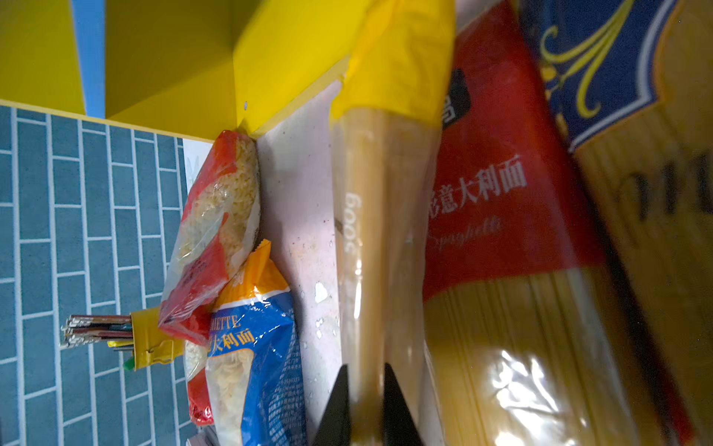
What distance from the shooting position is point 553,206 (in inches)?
3.42

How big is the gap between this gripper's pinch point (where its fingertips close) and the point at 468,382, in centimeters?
5.3

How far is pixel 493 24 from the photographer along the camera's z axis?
0.317ft

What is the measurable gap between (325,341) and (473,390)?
149 millimetres

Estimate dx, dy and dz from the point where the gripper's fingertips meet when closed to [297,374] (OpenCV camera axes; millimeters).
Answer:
(-65, 86, 161)

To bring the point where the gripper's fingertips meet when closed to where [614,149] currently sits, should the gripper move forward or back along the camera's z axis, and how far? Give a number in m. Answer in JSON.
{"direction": "back", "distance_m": 0.028}

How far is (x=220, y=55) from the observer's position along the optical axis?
307 millimetres

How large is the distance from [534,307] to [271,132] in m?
0.29

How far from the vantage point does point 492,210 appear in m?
0.10

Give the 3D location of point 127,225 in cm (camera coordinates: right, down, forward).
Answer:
(-51.4, -1.3, 55.0)

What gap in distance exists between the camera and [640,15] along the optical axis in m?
0.06

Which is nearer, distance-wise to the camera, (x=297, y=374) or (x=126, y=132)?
(x=297, y=374)

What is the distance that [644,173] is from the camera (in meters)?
0.06

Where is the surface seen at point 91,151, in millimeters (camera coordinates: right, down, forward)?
(-569, -157, 528)

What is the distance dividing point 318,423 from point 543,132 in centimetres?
28.2

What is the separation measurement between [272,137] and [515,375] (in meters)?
0.29

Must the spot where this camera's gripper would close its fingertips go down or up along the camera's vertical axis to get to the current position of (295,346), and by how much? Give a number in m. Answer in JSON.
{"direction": "down", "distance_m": 0.058}

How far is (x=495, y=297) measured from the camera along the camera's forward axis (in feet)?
0.33

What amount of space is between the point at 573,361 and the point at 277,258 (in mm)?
263

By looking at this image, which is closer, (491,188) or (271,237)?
(491,188)

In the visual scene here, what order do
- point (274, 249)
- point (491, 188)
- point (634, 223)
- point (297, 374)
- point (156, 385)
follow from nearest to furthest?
point (634, 223)
point (491, 188)
point (297, 374)
point (274, 249)
point (156, 385)

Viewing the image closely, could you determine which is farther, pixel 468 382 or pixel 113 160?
pixel 113 160

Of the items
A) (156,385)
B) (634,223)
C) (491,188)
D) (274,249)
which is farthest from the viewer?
(156,385)

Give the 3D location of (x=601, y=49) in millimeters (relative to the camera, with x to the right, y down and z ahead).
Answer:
(63, -45, 66)

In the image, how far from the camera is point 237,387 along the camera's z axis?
0.846 ft

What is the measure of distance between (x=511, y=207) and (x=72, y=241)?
0.74 m

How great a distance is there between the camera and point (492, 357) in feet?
0.34
